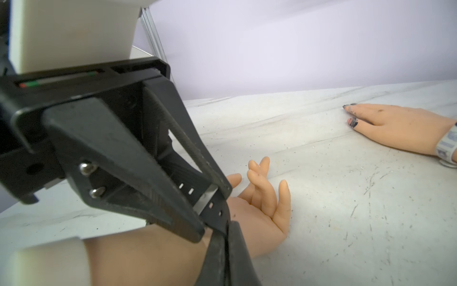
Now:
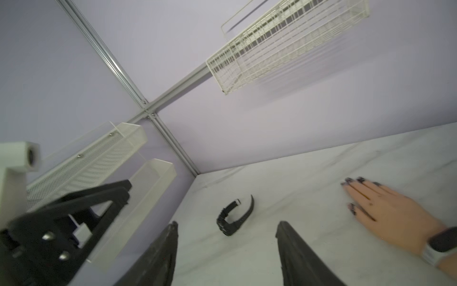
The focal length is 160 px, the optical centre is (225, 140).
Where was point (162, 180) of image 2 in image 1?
hidden
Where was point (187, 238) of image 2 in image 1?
hidden
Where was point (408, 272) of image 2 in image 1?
[408, 168]
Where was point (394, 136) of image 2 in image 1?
[405, 83]
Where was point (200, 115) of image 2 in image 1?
[200, 17]
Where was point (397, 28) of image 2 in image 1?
out of view
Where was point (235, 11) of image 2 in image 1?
out of view
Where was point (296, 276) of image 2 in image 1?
on the gripper
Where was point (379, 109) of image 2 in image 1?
[401, 51]
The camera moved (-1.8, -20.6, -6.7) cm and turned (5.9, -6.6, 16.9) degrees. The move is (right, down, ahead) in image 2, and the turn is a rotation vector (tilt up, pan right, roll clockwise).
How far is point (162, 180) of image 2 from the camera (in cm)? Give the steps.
In image 1: hidden, so can't triangulate
Depth: about 57.2 cm
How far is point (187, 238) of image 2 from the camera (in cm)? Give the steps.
In image 1: hidden, so can't triangulate
Depth: about 54.7 cm
